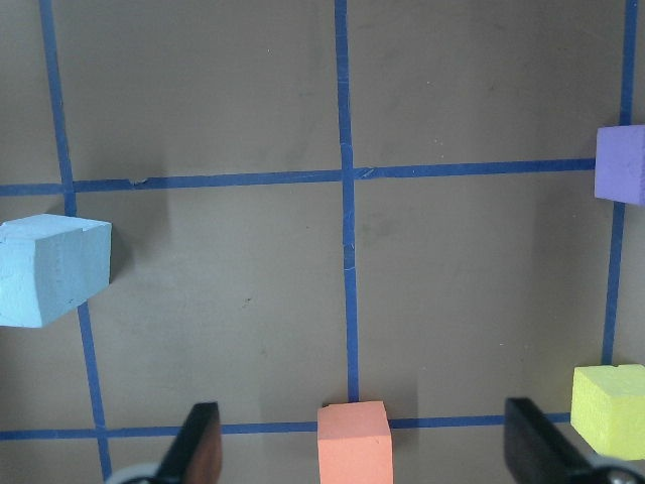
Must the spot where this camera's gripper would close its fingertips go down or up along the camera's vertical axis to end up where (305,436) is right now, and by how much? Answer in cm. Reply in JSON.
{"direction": "down", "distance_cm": 12.9}

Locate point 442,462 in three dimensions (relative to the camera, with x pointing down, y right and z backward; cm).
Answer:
(21.3, 11.5, -45.4)

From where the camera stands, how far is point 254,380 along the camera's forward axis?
0.440 m

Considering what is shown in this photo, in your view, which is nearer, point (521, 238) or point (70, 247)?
point (70, 247)

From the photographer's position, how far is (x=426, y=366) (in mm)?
436

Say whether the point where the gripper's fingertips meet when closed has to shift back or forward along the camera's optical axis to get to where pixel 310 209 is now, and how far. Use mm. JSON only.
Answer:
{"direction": "forward", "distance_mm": 250}

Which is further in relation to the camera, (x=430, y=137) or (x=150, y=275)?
(x=150, y=275)

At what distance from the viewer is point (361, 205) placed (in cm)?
40.9

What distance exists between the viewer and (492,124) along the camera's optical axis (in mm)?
394

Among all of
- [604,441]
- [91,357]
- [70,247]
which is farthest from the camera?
[91,357]

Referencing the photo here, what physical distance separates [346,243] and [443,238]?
8.6 centimetres

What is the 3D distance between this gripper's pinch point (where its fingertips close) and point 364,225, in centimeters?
26.3

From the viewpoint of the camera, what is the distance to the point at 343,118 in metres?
0.395

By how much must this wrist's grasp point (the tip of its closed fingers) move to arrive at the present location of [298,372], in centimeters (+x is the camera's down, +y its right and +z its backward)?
(6.4, -3.6, -27.8)

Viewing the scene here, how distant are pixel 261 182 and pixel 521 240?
233mm

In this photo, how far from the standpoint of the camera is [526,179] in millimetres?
403

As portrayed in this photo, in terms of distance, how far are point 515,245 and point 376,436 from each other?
0.203 m

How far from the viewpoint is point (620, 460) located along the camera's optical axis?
1.268 feet

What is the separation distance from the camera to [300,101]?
39.3 centimetres

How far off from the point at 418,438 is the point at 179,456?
0.382 m

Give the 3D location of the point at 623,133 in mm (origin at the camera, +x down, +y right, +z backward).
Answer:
(-84, 231, -360)

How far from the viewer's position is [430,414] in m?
0.445

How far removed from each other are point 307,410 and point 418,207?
0.218 meters

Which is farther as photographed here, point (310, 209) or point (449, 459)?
point (449, 459)

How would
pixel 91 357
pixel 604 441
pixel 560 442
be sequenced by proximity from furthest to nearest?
pixel 91 357, pixel 604 441, pixel 560 442

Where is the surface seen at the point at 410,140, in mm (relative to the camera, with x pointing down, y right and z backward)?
(-86, 73, -398)

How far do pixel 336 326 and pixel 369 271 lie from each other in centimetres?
5.9
